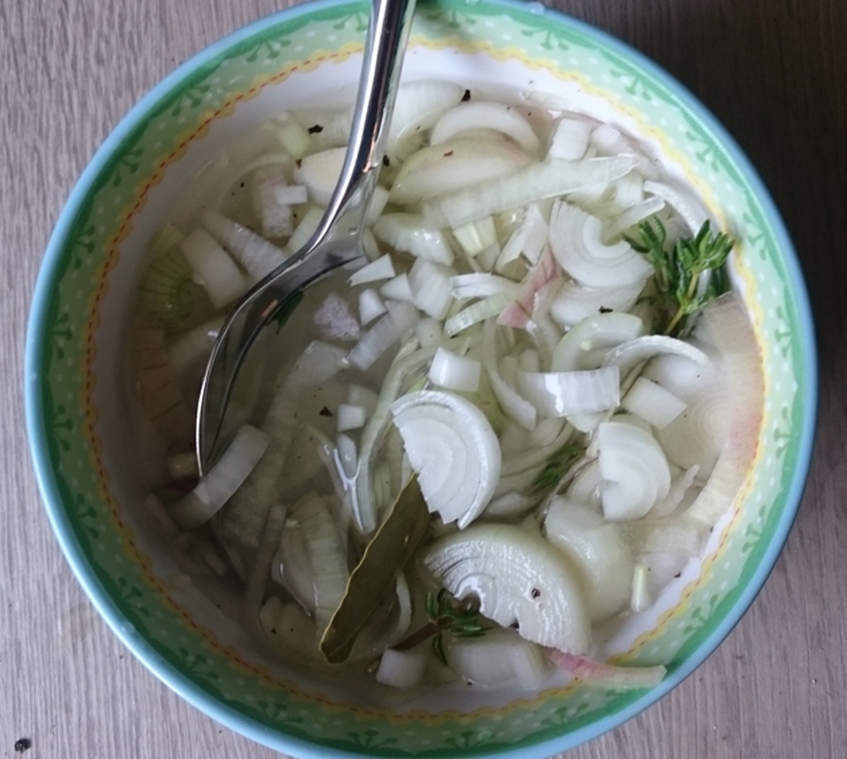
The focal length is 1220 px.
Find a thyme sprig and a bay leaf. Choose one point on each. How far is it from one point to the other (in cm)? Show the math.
Thyme sprig: at (683, 272), depth ~ 24.0 cm
Bay leaf: at (376, 570), depth ~ 23.9 cm
Offset in the image plane ~ 8.4 cm
Depth offset = 24.0 - 23.9 = 0.1 cm
Total distance = sqrt(offset in the image plane**2 + depth offset**2) = sqrt(8.4**2 + 0.1**2) = 8.4 cm
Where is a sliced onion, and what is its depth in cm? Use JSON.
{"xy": [745, 403], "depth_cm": 23.4}
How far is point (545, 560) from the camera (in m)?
0.240
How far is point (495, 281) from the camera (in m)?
0.250
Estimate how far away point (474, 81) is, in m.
0.249
